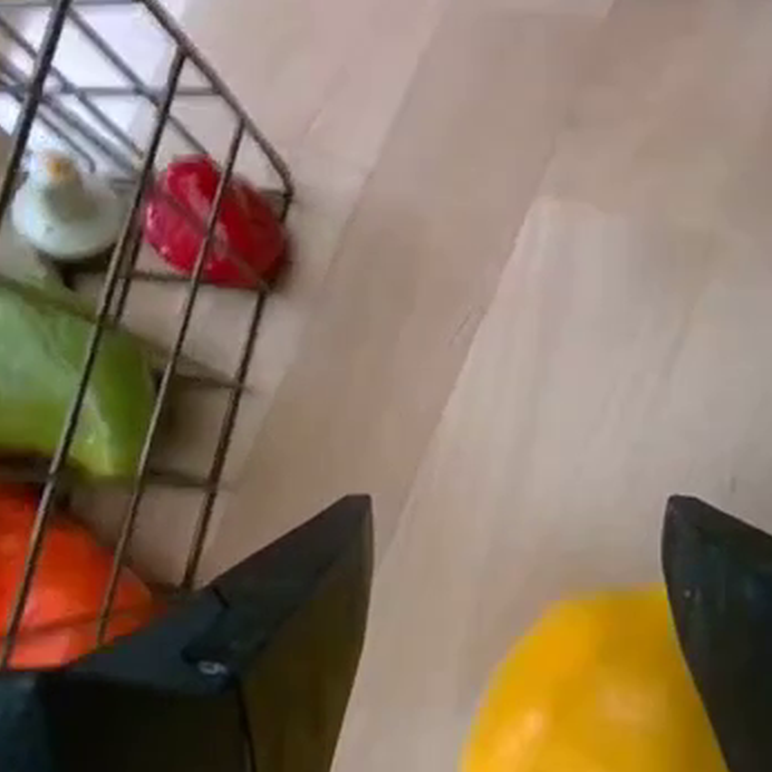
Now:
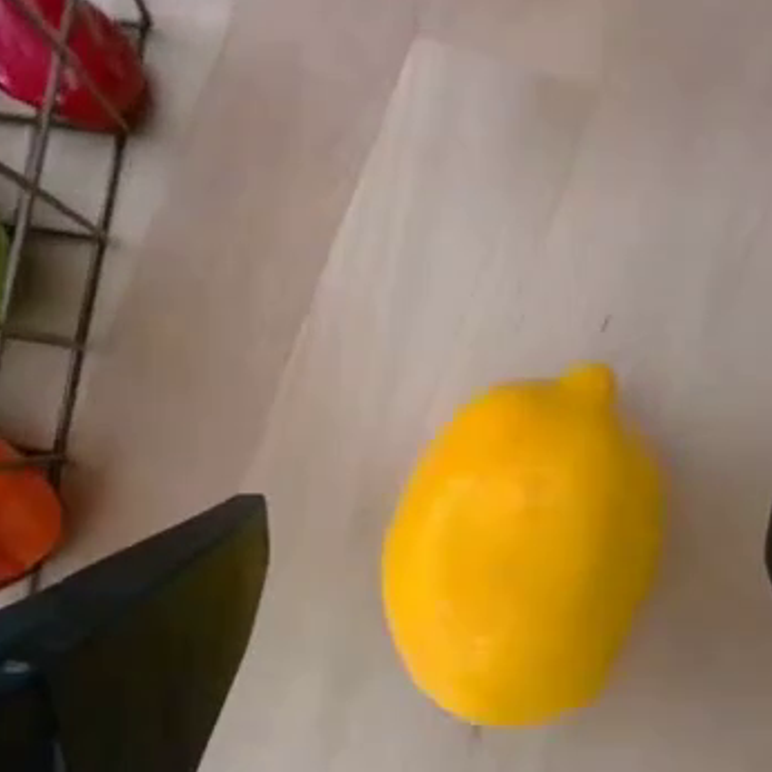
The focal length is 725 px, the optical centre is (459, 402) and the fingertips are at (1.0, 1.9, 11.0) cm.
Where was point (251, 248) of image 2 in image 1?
[372, 398]
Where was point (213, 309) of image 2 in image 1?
[334, 455]
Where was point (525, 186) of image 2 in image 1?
[643, 335]
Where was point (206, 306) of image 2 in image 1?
[328, 453]
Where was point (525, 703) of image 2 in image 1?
out of view
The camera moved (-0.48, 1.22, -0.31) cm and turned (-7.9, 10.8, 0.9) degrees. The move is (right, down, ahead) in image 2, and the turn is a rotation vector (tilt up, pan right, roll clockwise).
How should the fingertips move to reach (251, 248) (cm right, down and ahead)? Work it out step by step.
Same point in image 1: (372, 398)
Lens distortion: small
With the camera's turn undone = (372, 398) rotated by (7.9, -10.8, -0.9) degrees = (226, 297)
Shift in y = 297 - 248 = 49 px
Pixels from centre = 297 - 402 = -105 px
Depth = (focal length × move down - pixels from centre × move ahead) / shift = (725 × 1.22 - (-105) × (-0.31)) / 49 = (884.5 - 32.55) / 49 = 851.95 / 49 = 17.4 cm
Right of the camera = (x - centre x) × depth / focal length = (251 - 459) × 17.4 / 725 = -5.0 cm
Down from the camera = (y - centre y) × depth / focal length = (248 - 402) × 17.4 / 725 = -3.7 cm
Offset = (right, down, depth) - fingertips = (-5.0, -3.7, 17.4) - (1.0, 1.9, 11.0) = (-6.0, -5.6, 6.4) cm
Between the fingers? no
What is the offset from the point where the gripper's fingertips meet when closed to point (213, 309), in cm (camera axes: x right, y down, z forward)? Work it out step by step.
Same point in image 1: (334, 455)
Lens distortion: small
With the camera's turn undone = (334, 455) rotated by (7.9, -10.8, -0.9) degrees = (187, 358)
Shift in y = 358 - 309 = 49 px
Pixels from centre = 358 - 402 = -44 px
Depth = (focal length × move down - pixels from centre × move ahead) / shift = (725 × 1.22 - (-44) × (-0.31)) / 49 = (884.5 - 13.64) / 49 = 870.86 / 49 = 17.8 cm
Right of the camera = (x - centre x) × depth / focal length = (213 - 459) × 17.8 / 725 = -6.0 cm
Down from the camera = (y - centre y) × depth / focal length = (309 - 402) × 17.8 / 725 = -2.3 cm
Offset = (right, down, depth) - fingertips = (-6.0, -2.3, 17.8) - (1.0, 1.9, 11.0) = (-7.0, -4.2, 6.8) cm
Between the fingers? no
